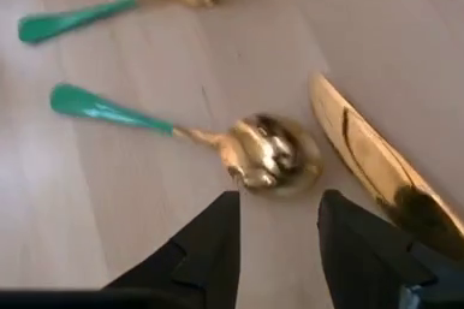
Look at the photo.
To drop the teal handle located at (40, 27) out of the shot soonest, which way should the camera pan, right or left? right
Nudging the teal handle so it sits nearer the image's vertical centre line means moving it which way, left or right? right
